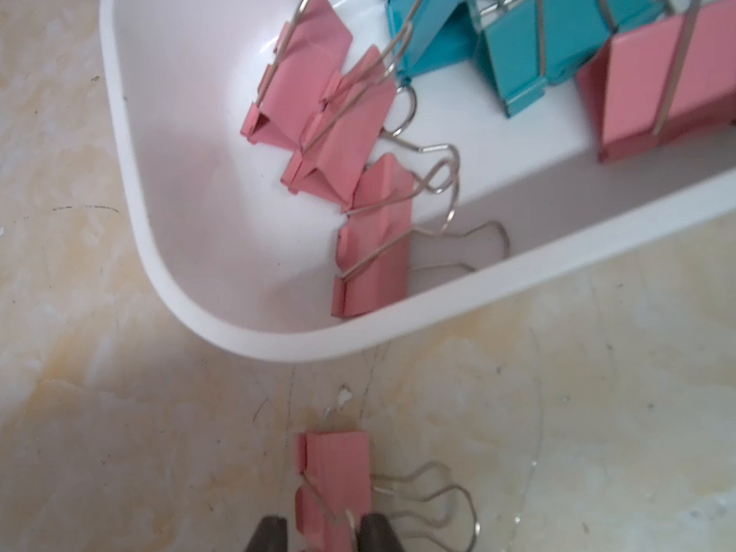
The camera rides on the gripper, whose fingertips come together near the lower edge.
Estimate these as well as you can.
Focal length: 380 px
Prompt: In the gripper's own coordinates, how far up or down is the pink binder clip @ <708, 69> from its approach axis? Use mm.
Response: You'd move 98 millimeters up.

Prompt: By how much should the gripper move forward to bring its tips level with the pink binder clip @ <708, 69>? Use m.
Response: 0.061 meters from the fingertips.

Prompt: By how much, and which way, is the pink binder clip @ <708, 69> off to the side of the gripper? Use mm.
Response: That's 108 millimeters right.

